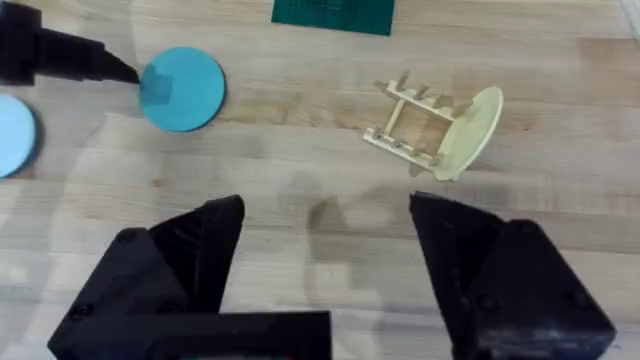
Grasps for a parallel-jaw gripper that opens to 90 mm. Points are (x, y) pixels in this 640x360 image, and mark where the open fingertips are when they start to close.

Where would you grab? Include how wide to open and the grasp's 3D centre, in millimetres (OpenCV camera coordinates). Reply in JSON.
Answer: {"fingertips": [[459, 97], [508, 111]], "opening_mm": 51, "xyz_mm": [164, -72, 377]}

